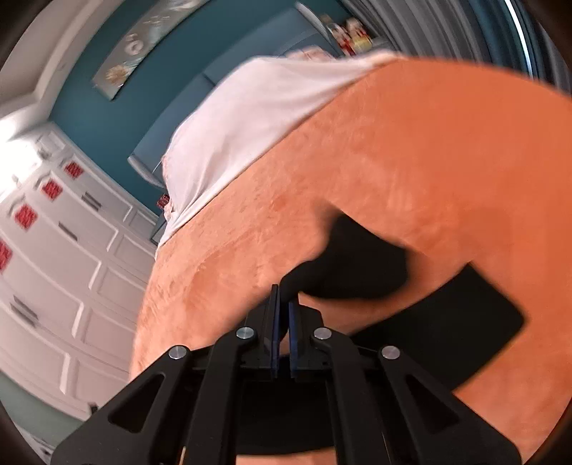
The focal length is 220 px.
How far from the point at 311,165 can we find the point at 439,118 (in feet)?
1.177

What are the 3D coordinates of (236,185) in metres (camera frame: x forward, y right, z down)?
(0.875, -0.195, -0.198)

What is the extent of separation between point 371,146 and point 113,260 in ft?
5.993

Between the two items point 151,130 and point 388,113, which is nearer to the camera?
point 388,113

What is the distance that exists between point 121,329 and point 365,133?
1.708 m

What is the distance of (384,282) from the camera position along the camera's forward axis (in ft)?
0.866

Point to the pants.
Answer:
[358, 261]

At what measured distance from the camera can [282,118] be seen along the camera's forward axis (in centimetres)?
82.7

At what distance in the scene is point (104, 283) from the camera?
3.861 ft

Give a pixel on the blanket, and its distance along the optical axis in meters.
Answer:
(429, 161), 0.318 meters

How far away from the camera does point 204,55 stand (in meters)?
1.164

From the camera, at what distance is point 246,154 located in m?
0.902

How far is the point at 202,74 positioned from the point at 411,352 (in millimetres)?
1810

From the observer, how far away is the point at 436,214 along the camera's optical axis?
264 millimetres

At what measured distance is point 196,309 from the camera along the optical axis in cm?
53.1

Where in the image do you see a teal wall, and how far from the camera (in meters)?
[118, 107], 1.247 meters

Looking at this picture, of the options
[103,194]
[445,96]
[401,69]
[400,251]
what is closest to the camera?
[400,251]

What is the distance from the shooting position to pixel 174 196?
1212mm

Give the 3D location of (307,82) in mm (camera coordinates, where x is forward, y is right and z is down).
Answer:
(795, 101, -656)

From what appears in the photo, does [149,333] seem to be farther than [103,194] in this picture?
No
